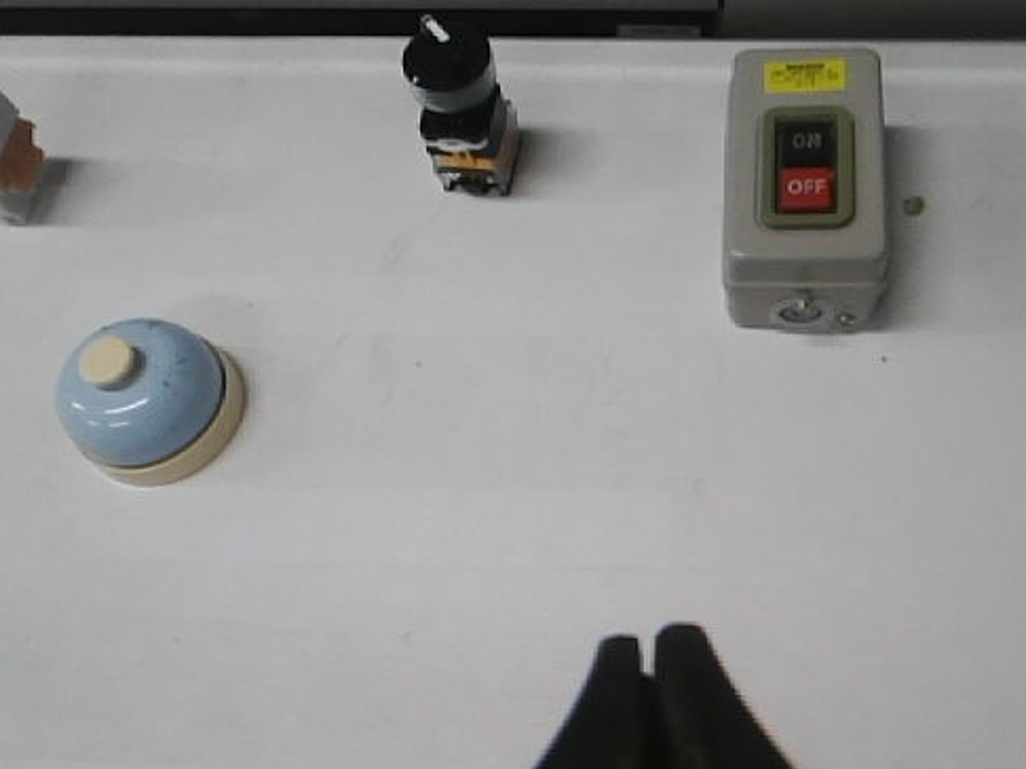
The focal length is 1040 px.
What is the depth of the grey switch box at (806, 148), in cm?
39.6
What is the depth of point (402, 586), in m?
0.374
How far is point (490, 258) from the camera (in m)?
0.432
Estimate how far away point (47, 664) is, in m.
0.370
